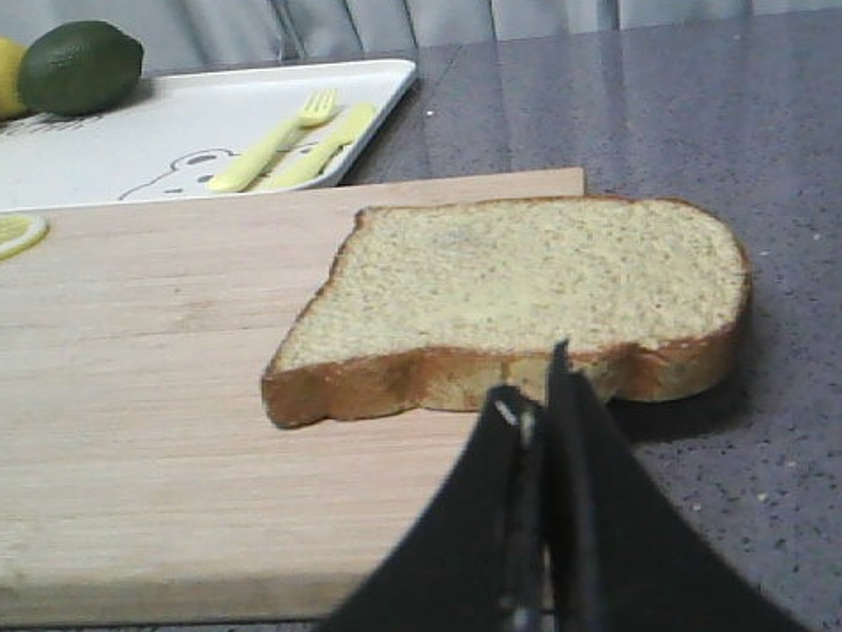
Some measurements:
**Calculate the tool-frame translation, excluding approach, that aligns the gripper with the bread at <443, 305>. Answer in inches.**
1 to the left, 2 down

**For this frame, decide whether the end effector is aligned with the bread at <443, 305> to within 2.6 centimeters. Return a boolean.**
False

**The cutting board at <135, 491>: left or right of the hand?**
left

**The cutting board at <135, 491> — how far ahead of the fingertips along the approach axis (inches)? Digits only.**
4

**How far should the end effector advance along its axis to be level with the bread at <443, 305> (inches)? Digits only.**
6

